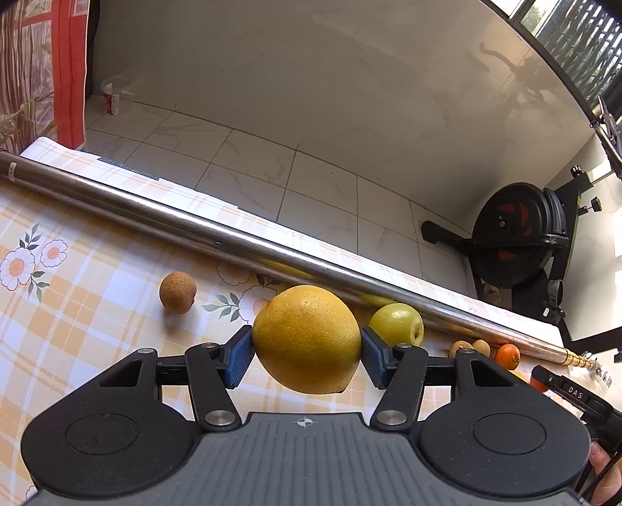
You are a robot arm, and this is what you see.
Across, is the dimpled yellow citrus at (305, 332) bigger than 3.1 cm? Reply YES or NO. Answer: YES.
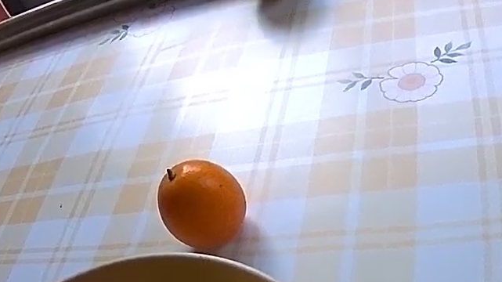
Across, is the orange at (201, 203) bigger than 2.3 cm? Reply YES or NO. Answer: YES.
